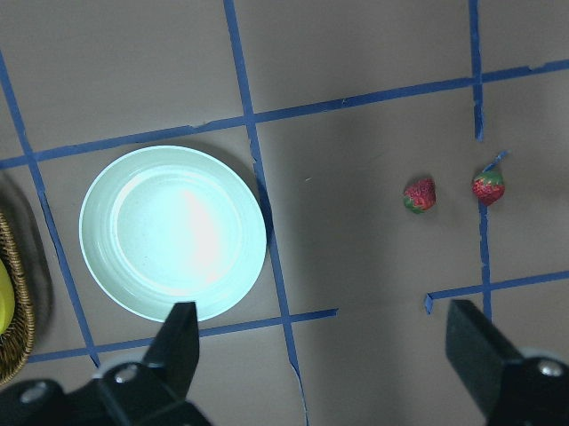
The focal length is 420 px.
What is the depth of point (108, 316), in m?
0.490
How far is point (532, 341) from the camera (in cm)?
50.6
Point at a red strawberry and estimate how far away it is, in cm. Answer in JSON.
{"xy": [420, 197], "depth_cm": 43.0}
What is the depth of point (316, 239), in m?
0.469
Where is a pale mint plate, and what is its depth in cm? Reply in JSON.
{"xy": [172, 225], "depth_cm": 45.7}
